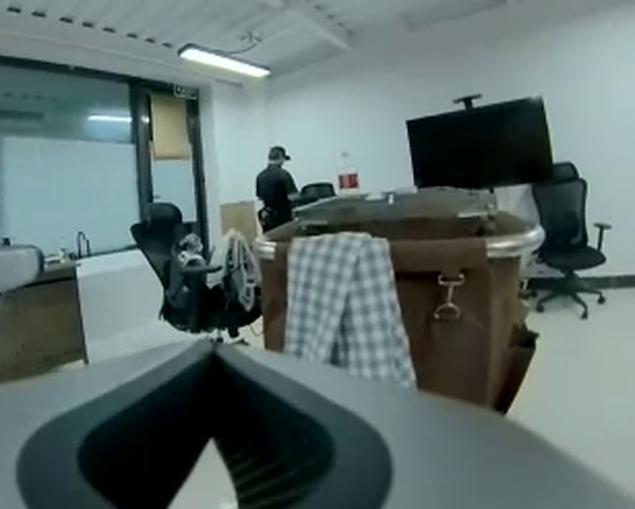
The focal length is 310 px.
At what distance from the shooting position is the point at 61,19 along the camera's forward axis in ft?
5.361

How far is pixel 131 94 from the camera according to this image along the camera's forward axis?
2864mm

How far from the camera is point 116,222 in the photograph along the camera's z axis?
115.48 inches

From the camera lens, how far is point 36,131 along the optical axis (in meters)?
2.015

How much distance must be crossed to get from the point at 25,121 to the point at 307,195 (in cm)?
282.4

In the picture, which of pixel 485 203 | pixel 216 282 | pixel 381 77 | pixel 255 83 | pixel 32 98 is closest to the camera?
pixel 485 203

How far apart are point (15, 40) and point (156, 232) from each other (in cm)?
233.0

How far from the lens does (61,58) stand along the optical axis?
1.985 meters

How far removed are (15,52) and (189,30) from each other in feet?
6.034

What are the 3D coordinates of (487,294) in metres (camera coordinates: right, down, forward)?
(0.216, 0.056, 0.410)

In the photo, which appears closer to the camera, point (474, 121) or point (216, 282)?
point (216, 282)

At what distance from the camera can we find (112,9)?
176.9 cm

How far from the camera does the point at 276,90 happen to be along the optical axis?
3.826 m

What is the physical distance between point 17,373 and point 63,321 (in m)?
0.428

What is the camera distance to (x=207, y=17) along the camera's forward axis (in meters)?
2.319

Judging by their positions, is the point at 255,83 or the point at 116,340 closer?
the point at 116,340

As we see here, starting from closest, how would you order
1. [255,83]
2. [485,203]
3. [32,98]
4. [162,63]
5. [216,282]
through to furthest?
[485,203], [216,282], [32,98], [162,63], [255,83]

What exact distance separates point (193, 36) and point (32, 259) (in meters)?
3.568

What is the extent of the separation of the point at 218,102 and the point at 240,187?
1.171 meters

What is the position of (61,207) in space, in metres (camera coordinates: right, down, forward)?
(-2.487, -0.353, 2.366)

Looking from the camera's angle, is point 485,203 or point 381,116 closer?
point 485,203

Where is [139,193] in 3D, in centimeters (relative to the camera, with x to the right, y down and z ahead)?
(-201.8, -65.0, 313.3)

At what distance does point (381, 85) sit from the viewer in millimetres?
3225
